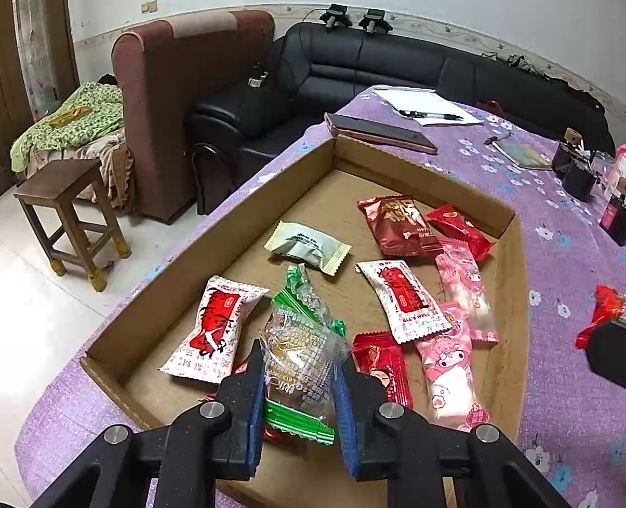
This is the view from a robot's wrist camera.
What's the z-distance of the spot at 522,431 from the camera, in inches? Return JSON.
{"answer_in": 5.9}
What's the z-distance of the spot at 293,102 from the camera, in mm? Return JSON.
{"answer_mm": 1456}
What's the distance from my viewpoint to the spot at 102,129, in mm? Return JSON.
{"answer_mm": 1294}
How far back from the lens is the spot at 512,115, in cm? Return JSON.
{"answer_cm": 120.8}
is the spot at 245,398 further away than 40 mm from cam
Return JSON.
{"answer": true}
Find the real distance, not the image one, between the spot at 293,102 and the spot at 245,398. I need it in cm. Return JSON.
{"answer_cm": 158.8}
